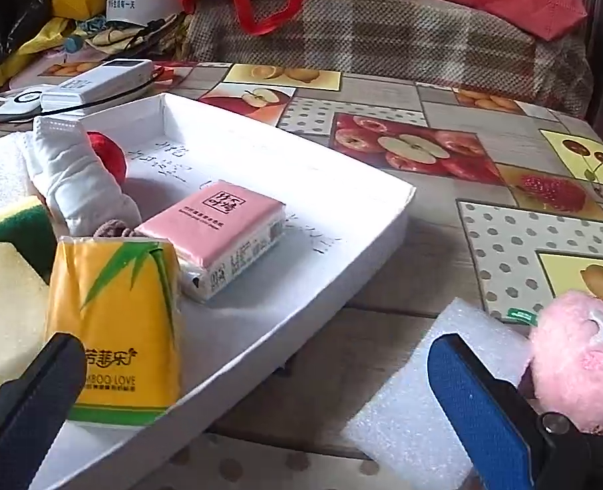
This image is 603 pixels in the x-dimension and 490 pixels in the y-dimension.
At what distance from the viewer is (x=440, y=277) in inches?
9.35

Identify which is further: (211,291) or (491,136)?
(491,136)

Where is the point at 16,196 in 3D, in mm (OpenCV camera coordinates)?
(-161, -26, 191)

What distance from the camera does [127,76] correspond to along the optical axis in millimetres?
417

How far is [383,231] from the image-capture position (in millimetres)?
201

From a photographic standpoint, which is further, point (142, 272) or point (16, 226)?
point (16, 226)

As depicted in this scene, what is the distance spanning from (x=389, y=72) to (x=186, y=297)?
22.92 inches

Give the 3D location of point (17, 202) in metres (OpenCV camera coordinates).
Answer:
(-0.153, -0.021, 0.183)

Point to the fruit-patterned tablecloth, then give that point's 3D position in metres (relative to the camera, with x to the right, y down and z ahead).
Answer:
(514, 233), at (0.160, -0.006, 0.277)

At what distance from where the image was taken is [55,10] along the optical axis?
27.96 inches

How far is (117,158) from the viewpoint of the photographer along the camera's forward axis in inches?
9.90

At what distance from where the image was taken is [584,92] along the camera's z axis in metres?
0.564

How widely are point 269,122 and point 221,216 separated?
215 mm

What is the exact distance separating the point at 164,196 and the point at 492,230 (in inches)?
9.33

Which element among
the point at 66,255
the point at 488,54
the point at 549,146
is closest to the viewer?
the point at 66,255

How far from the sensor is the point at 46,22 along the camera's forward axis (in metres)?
0.722

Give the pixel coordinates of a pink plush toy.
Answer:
[584,363]

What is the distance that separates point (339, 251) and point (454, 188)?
0.137 m

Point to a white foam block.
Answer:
(434,406)

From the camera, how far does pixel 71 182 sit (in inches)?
7.47
